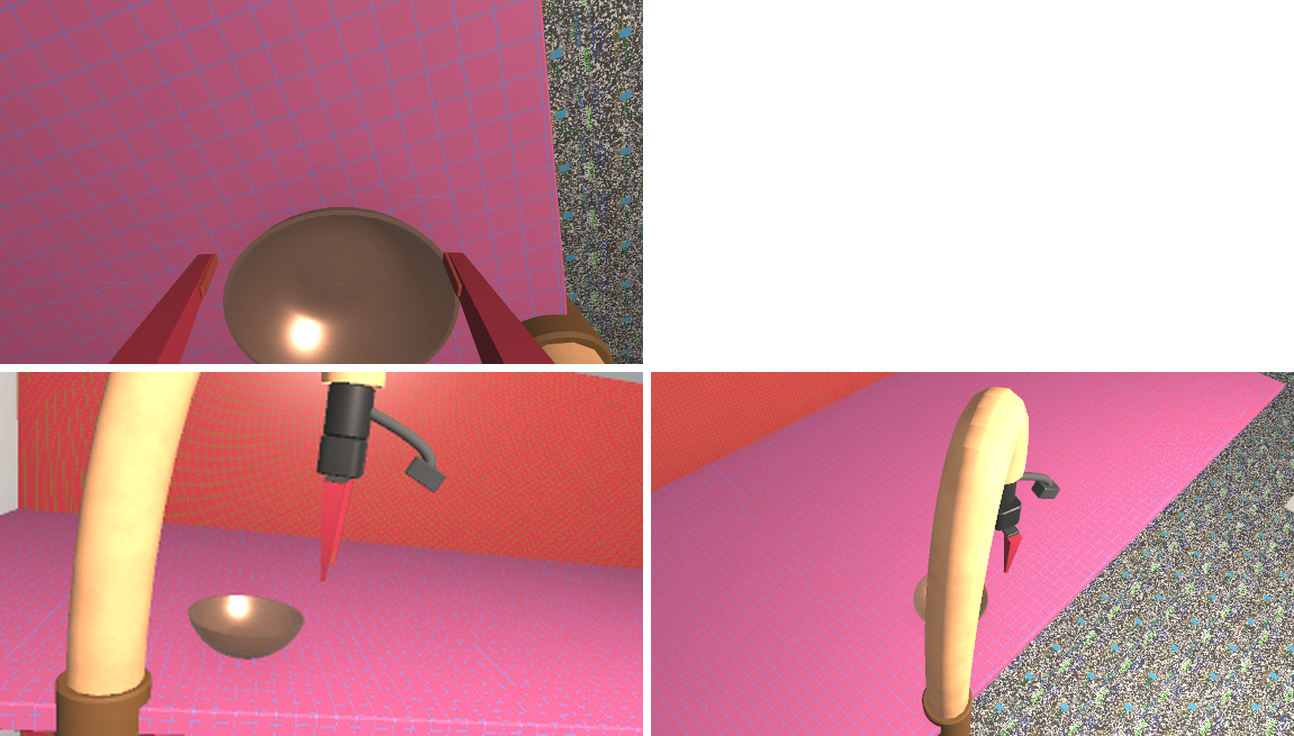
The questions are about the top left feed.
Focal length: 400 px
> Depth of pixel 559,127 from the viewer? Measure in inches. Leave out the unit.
43.3
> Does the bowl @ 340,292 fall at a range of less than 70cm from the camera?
yes
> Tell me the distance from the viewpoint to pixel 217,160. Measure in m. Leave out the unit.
0.261
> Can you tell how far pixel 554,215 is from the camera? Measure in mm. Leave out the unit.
277
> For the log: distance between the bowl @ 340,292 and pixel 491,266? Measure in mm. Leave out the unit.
113
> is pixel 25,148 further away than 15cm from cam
yes
